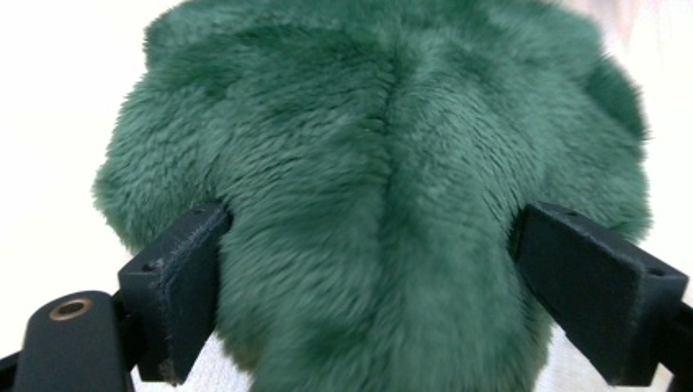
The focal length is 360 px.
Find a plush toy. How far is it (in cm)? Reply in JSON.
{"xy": [384, 147], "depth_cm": 8.5}
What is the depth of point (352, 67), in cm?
9.5
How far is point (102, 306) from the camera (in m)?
0.061
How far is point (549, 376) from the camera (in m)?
0.120
